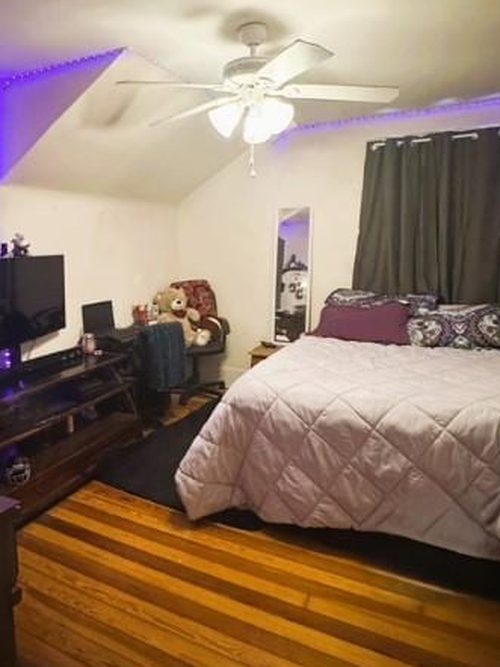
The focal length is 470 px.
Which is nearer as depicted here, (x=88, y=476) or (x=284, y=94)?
(x=284, y=94)

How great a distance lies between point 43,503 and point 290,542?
4.23ft

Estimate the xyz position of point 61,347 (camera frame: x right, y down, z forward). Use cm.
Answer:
(-137, 9, 323)

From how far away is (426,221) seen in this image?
3610 millimetres

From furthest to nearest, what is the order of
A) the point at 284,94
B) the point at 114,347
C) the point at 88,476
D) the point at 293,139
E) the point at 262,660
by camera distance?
the point at 293,139 > the point at 114,347 > the point at 88,476 > the point at 284,94 > the point at 262,660

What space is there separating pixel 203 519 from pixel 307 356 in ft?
3.55

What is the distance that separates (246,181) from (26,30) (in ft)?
8.04

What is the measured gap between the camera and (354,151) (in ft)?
12.5

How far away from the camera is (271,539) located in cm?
236

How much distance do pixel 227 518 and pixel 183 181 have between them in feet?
9.24

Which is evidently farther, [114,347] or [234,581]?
[114,347]

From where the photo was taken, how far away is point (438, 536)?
6.94 feet

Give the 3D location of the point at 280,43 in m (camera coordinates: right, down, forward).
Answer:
(0.13, -1.41, 2.17)

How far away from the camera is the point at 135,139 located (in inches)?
117

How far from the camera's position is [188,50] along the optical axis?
2.18m

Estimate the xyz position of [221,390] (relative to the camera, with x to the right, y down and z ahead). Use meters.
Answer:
(-0.30, 0.51, 4.43)

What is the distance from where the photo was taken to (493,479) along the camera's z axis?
79.3 inches

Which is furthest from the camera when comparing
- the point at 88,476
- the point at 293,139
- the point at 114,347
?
the point at 293,139

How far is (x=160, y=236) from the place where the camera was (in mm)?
4218

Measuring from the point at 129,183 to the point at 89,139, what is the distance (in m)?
0.80

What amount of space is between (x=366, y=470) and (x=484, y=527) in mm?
479

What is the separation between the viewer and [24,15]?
1751 millimetres
